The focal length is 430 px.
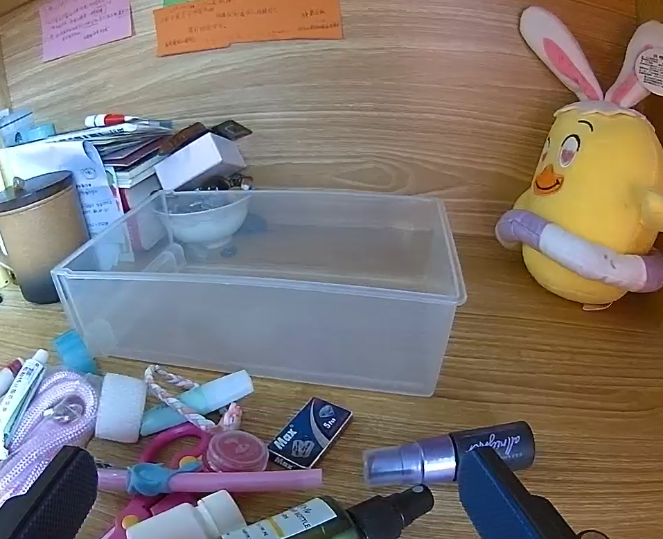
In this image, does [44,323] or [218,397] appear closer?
[218,397]

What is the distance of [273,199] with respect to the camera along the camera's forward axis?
1.201 ft

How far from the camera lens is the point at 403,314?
0.725 feet

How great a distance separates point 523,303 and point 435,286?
98 mm

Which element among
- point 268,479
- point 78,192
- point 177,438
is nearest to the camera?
point 268,479

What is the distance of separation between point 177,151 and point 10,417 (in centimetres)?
29.9

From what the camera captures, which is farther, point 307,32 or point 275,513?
point 307,32

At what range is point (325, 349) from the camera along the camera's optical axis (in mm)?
243

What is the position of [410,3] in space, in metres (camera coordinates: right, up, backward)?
(0.086, 0.268, -0.365)

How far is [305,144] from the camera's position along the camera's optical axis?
453 millimetres

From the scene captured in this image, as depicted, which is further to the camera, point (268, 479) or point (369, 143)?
point (369, 143)

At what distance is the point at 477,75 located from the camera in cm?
38.7

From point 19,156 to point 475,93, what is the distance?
46.9 cm

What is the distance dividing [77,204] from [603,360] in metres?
0.47

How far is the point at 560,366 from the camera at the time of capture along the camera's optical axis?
0.27 metres

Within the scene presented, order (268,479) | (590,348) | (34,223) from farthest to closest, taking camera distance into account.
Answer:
(34,223) → (590,348) → (268,479)

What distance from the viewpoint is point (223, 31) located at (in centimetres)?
40.5

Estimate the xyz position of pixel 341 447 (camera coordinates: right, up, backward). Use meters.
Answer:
(0.007, -0.095, -0.217)

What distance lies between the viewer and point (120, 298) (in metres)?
0.25

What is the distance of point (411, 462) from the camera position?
0.19 meters

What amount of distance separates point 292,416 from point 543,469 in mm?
150

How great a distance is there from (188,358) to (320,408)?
0.315 feet

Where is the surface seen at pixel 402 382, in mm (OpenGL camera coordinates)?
(43, -66, -246)
